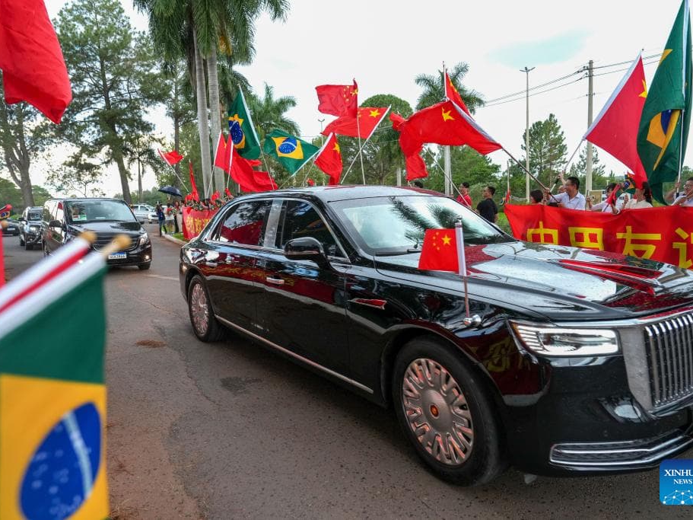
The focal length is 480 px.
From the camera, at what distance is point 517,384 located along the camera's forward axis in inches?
95.3

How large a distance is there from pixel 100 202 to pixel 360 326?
1156 cm

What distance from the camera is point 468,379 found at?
2613 millimetres

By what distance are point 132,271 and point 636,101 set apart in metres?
11.0

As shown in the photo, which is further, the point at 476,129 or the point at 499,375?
the point at 476,129

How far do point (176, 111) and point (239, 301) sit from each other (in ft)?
138

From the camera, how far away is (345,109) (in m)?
12.5

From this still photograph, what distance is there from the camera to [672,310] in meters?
2.61

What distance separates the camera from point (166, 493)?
2824 millimetres

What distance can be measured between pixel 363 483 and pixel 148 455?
151cm

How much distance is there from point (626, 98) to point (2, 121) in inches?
1752

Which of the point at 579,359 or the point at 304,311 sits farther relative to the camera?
the point at 304,311

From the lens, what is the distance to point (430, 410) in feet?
9.46

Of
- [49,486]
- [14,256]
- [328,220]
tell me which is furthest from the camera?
[14,256]

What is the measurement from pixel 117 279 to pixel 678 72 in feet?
34.9

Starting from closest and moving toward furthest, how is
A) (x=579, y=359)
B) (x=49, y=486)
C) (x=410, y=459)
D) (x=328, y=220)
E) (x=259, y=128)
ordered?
(x=49, y=486)
(x=579, y=359)
(x=410, y=459)
(x=328, y=220)
(x=259, y=128)

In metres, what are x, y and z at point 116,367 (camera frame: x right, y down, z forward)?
(-2.42, 1.13, 5.01)

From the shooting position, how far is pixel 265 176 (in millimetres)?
14101

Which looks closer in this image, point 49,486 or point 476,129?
point 49,486

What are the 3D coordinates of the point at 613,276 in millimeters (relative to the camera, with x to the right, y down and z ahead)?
(1582, 99, 2917)

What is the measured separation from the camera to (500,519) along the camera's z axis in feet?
8.38

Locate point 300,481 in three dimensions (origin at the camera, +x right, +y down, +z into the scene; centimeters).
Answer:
(-28, 134, 291)

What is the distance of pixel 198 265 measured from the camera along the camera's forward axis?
559cm
